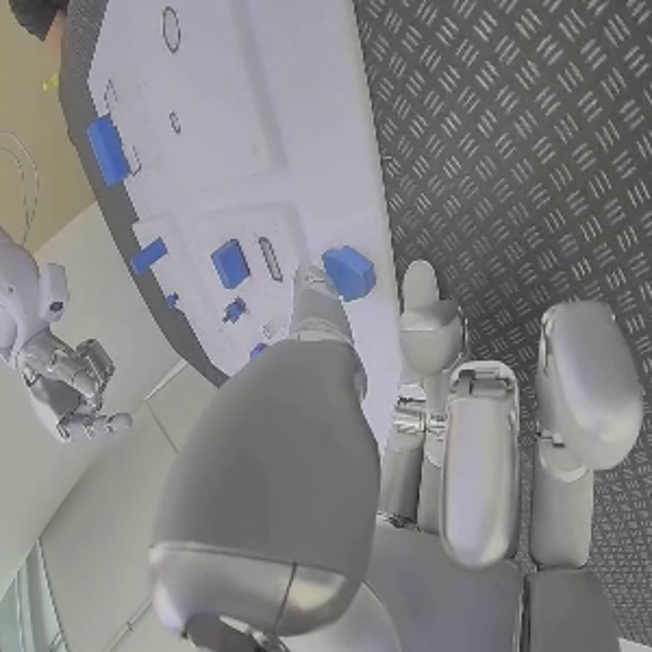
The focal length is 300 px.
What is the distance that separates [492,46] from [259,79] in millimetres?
95

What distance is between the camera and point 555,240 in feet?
0.256

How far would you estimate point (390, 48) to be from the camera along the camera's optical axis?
0.278 ft

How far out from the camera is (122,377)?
1.532 meters

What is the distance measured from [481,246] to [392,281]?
0.046m

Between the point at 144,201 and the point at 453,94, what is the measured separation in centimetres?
34.5

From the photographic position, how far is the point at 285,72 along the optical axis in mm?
110

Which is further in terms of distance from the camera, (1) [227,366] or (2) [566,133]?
(1) [227,366]

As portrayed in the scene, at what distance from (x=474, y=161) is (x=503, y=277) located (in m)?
0.036

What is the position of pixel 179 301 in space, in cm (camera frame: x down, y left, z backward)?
(-2.8, 19.3, -36.8)

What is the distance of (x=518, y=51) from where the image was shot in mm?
60

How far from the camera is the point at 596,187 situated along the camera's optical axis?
0.062m

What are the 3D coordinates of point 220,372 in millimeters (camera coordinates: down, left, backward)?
(62, 182, -494)

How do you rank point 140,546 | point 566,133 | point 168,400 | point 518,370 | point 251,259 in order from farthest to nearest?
point 168,400
point 140,546
point 251,259
point 518,370
point 566,133

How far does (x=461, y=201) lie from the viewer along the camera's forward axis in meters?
0.096

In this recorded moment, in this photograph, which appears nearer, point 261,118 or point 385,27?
point 385,27

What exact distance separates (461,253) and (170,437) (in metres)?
1.720

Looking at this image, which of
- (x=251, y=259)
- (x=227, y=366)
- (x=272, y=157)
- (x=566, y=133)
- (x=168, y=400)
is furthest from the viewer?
(x=168, y=400)

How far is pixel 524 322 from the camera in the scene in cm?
9.9

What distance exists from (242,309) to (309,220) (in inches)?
5.22

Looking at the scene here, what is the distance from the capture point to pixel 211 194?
0.627 ft

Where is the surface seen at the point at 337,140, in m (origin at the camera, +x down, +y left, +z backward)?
(-0.061, -0.004, -0.113)

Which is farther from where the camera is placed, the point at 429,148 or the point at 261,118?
the point at 261,118
